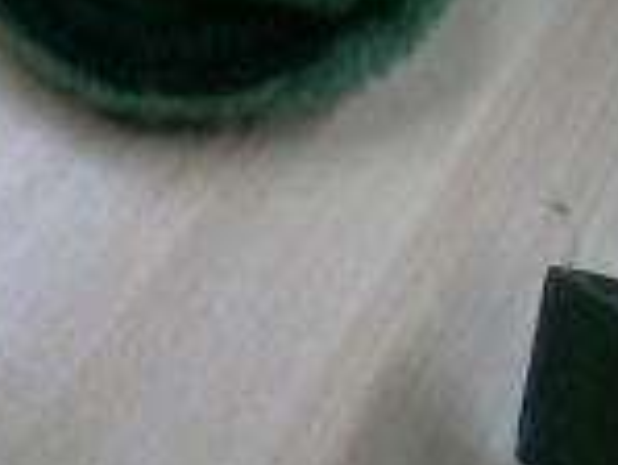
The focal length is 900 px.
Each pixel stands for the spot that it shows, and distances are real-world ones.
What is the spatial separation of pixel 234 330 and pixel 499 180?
0.042 m

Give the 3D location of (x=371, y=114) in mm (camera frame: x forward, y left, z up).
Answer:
(131, -8, 16)

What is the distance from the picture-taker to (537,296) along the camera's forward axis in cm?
12.5

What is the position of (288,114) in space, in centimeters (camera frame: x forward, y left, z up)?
(12.8, 0.3, 1.6)

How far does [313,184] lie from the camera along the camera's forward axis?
0.409ft

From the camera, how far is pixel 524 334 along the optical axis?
122 mm

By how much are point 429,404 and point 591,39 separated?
0.061 m

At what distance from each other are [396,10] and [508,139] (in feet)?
0.086

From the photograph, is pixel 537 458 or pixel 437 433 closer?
pixel 537 458

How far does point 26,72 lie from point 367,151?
48mm

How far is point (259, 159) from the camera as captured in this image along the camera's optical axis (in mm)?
124

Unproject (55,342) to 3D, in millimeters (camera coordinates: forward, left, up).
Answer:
(108, 31, -14)

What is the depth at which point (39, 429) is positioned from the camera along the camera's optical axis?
0.340ft

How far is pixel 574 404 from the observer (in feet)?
0.288

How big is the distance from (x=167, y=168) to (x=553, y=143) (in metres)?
0.053

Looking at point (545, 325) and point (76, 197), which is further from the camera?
point (76, 197)

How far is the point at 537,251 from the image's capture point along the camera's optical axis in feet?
0.419

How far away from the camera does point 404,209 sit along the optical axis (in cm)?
12.6

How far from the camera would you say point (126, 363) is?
10.9 centimetres

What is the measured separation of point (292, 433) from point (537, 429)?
2.9 centimetres
